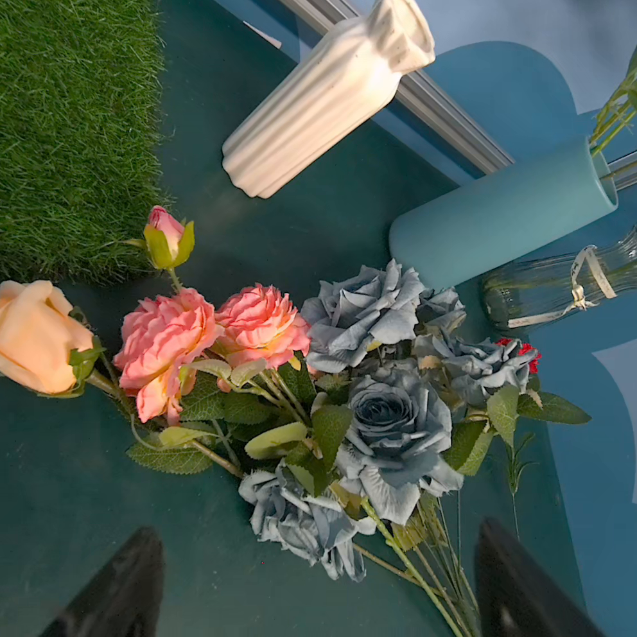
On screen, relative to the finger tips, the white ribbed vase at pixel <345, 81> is higher.
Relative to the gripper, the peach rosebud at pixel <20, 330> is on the left.
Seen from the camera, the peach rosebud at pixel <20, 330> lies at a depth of 19.3 cm.
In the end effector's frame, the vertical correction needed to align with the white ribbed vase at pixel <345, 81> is 7.1 cm up.
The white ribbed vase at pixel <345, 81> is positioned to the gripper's right.
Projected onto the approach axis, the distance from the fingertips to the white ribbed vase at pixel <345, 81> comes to 23.4 cm.
